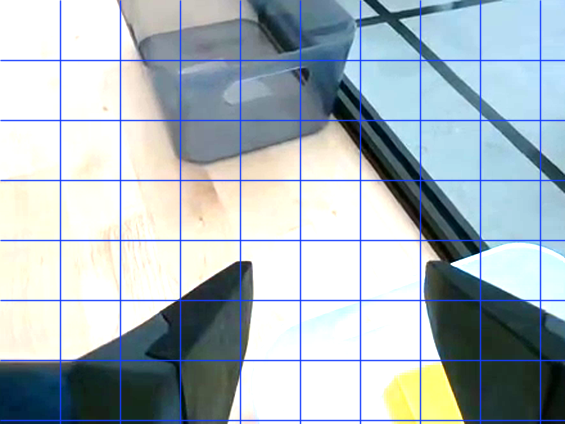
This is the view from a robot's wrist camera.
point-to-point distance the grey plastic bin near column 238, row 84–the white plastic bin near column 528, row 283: 19 cm.
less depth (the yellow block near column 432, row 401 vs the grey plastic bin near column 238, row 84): The yellow block.
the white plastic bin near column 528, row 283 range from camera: 17 cm.
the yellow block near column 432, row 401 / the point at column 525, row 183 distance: 152 cm.
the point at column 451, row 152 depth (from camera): 154 cm.
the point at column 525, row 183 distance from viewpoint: 145 cm.
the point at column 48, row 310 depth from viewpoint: 23 cm.
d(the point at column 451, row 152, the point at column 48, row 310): 154 cm.
